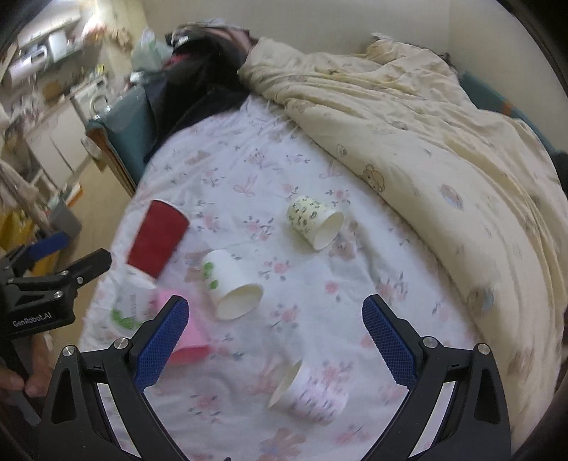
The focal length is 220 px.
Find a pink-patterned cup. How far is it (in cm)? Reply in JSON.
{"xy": [309, 394], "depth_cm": 18.1}
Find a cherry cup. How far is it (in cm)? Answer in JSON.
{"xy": [231, 284], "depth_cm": 25.2}
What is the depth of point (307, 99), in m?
0.503
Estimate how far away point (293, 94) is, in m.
0.527
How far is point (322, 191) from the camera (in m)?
0.416
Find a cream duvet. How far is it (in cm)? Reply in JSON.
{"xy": [426, 142], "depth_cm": 36.8}
